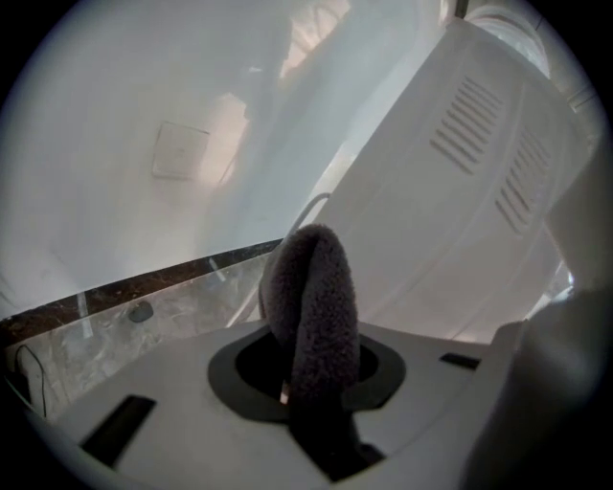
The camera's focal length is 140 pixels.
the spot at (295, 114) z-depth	28.4 centimetres.
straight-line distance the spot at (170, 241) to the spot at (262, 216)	30.7 centimetres.
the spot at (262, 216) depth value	50.9 centimetres.
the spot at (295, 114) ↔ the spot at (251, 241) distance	45.5 centimetres.
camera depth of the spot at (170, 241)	26.2 centimetres.
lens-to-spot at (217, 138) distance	20.6 centimetres.
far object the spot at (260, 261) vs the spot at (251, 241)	The spot at (260, 261).
